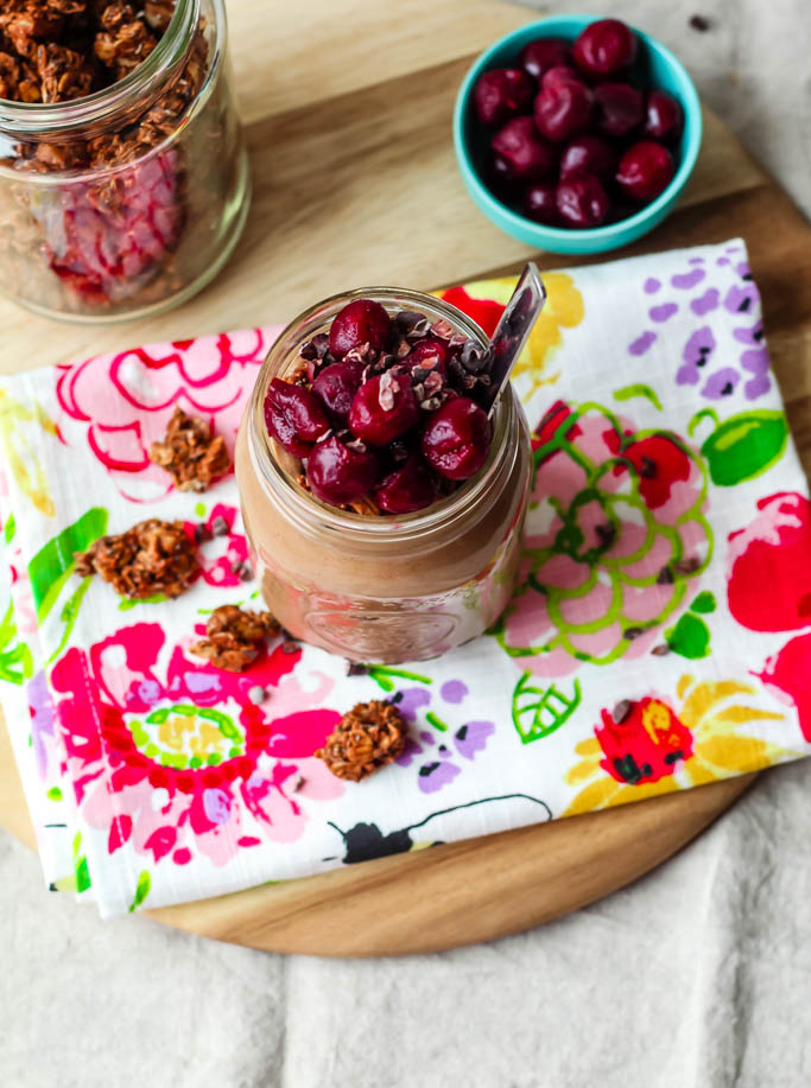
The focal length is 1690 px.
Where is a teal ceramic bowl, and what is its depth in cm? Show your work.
Position in the image: (558, 236)
Opposite edges: (456, 158), (701, 122)
Apparent size = √((701 − 456)² + (158 − 122)²) = 248 px
True size ≈ 9.2 cm
Distance = focal length × true size / apparent size = 1690 × 9.2 / 248 = 62.7 cm
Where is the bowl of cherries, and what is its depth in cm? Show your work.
Position in the image: (577, 132)
Opposite edges: (454, 144), (701, 122)
Apparent size = √((701 − 454)² + (144 − 122)²) = 248 px
True size ≈ 9.2 cm
Distance = focal length × true size / apparent size = 1690 × 9.2 / 248 = 62.7 cm
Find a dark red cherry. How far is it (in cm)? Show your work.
Position in the image: (457, 439)
Opposite edges: (449, 478), (466, 396)
Apparent size = √((466 − 449)² + (478 − 396)²) = 84 px
True size ≈ 2.2 cm
Distance = focal length × true size / apparent size = 1690 × 2.2 / 84 = 44.3 cm
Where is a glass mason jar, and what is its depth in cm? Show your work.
Position in the image: (381, 554)
Opposite edges: (296, 319), (435, 654)
Apparent size = √((435 − 296)² + (654 − 319)²) = 363 px
True size ≈ 10.7 cm
Distance = focal length × true size / apparent size = 1690 × 10.7 / 363 = 49.8 cm
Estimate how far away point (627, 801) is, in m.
0.591
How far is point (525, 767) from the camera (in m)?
0.586
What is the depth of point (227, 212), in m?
0.624
